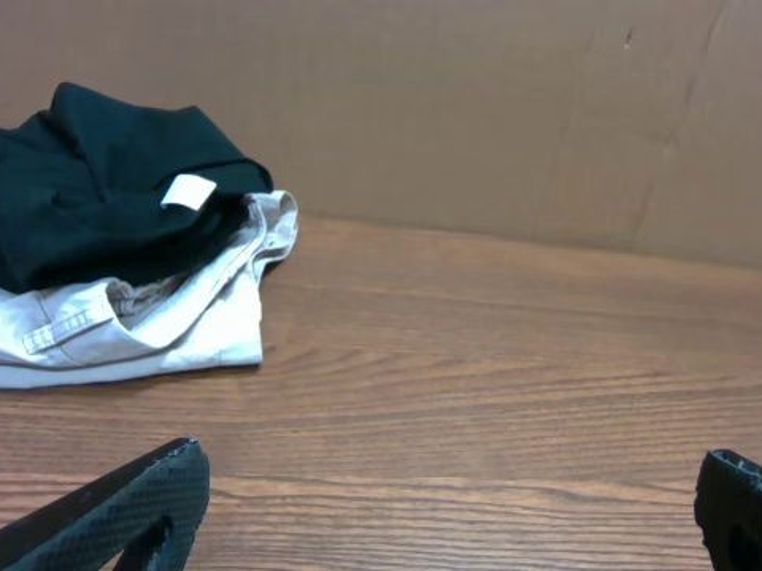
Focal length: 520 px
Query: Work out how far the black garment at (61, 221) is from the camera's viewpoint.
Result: 28.6 cm.
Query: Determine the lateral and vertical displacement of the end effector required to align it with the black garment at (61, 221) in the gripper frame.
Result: Left: 22.2 cm / down: 2.1 cm.
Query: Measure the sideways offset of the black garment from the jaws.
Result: Left: 22.2 cm.
